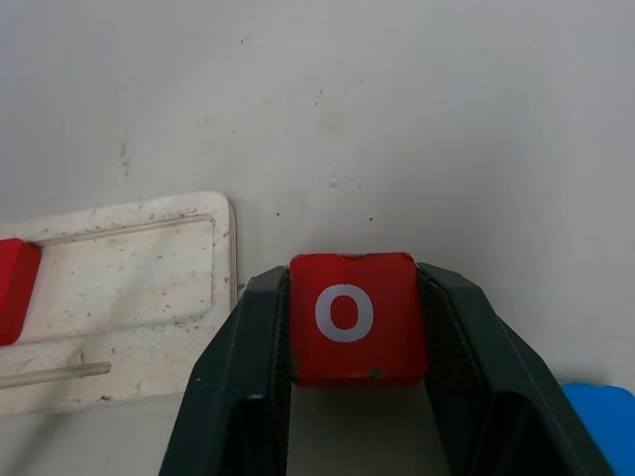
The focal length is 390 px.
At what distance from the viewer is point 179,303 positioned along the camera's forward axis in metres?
0.107

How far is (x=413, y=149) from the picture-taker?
0.405 ft

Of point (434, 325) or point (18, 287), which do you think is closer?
point (434, 325)

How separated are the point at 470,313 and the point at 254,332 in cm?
3.9

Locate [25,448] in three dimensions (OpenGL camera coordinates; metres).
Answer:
(-0.070, -0.051, -0.094)

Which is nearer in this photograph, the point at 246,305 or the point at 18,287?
the point at 246,305

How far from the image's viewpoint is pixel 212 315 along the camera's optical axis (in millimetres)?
102

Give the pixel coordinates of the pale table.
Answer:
[396, 118]

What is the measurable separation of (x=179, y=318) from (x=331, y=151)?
2.71 inches

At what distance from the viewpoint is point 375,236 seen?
11.1 cm

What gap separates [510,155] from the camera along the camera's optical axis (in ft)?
0.386

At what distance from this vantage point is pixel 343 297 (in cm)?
9.0

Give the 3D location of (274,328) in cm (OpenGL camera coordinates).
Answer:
(-0.7, -1.6, -6.9)

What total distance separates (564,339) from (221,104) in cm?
12.9

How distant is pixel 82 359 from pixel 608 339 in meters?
0.130

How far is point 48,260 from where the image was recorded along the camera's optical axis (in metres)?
0.119

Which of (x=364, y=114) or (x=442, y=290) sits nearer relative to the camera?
(x=442, y=290)

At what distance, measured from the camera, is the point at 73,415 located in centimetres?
9.7

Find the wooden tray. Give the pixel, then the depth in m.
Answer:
[149, 316], 0.106 m
